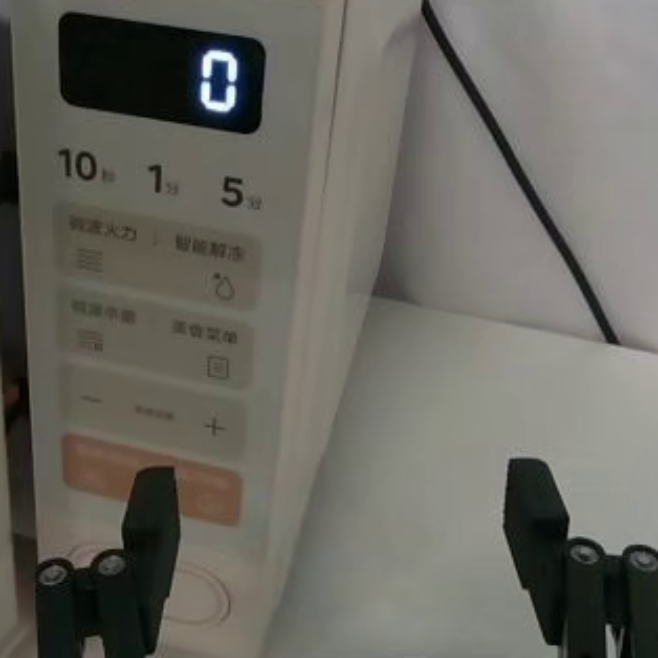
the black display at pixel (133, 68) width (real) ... 2.3 centimetres
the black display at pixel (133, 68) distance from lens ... 20.3 centimetres
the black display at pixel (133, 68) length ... 5.2 centimetres
